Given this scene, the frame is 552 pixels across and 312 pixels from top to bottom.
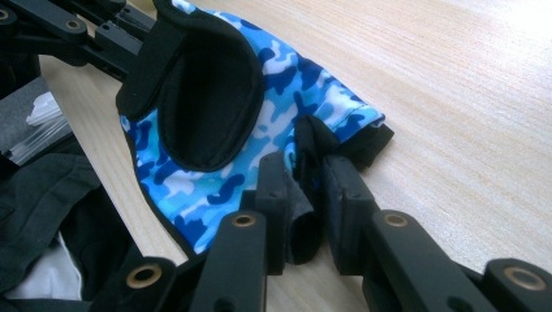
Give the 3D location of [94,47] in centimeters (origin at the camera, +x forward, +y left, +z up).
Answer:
(13.0, 8.4, 5.0)

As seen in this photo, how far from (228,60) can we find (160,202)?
0.192 ft

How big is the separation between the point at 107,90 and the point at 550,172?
224 mm

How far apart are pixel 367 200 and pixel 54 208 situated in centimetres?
30.0

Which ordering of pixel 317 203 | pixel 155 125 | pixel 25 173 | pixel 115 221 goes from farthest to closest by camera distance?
pixel 25 173
pixel 115 221
pixel 155 125
pixel 317 203

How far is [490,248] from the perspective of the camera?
0.092 m

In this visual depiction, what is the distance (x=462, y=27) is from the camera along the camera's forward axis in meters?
0.136

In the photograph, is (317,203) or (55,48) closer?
(317,203)

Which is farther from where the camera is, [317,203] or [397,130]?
[397,130]

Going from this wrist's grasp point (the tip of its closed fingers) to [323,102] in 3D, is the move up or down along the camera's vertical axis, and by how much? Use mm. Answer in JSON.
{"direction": "up", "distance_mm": 23}

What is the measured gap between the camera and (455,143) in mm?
111

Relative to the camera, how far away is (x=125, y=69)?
0.427 ft

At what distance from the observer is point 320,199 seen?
3.43 inches

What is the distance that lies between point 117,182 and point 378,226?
0.427 ft

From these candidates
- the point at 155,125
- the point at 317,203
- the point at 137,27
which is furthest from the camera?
the point at 137,27

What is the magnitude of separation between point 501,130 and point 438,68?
0.128 ft

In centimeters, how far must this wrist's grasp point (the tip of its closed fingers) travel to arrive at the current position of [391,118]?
4.9

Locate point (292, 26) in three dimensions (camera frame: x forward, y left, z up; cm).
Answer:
(16.6, -1.0, 7.6)

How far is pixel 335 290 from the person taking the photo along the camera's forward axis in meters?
0.097

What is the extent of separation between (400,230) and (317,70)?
2.10 inches

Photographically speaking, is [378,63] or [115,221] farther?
[115,221]

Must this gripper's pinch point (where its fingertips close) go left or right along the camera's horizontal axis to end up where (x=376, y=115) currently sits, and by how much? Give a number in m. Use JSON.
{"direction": "right", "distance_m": 0.021}

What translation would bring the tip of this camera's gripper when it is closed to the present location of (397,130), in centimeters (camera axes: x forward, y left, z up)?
(0.7, -4.3, 1.7)

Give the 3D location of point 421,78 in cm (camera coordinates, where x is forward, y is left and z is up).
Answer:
(12.9, -6.7, 3.5)

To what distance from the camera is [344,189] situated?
7.2 centimetres

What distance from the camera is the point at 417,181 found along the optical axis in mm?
108

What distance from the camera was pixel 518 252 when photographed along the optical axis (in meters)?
0.090
